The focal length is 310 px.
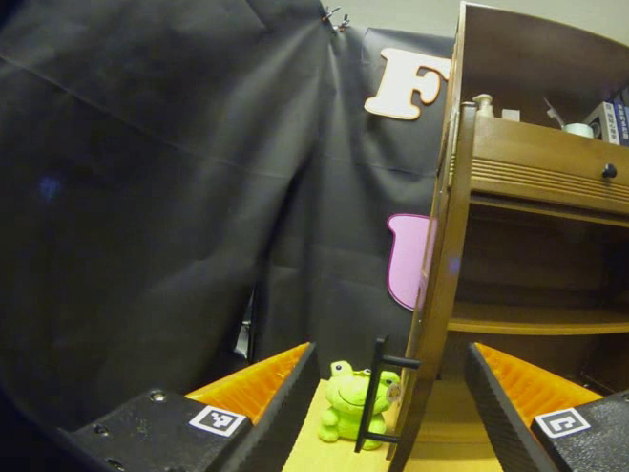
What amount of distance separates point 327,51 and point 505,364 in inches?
43.93

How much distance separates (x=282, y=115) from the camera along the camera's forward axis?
70.0cm

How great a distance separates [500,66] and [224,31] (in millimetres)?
757

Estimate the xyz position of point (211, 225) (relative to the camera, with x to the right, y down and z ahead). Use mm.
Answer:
(-194, -17, 547)

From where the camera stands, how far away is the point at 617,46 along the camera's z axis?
319 mm

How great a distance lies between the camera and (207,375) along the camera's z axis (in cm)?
57.4

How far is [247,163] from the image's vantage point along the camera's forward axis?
62.2 centimetres

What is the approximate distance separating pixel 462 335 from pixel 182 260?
2.357ft

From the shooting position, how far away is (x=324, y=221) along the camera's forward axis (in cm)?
86.1

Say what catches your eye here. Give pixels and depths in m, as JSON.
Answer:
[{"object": "green frog toy", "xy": [355, 401], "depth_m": 0.488}]

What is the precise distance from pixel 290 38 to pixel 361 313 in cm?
89.7

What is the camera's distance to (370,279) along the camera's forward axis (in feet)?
2.709

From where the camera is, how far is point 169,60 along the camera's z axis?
38.8 cm

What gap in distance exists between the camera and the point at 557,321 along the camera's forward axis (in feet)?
1.278

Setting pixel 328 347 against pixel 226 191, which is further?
pixel 328 347

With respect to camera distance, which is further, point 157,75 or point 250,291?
point 250,291

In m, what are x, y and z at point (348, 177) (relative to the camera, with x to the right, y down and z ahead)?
(0.096, -0.191, 0.860)

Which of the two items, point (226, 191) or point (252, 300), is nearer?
point (226, 191)
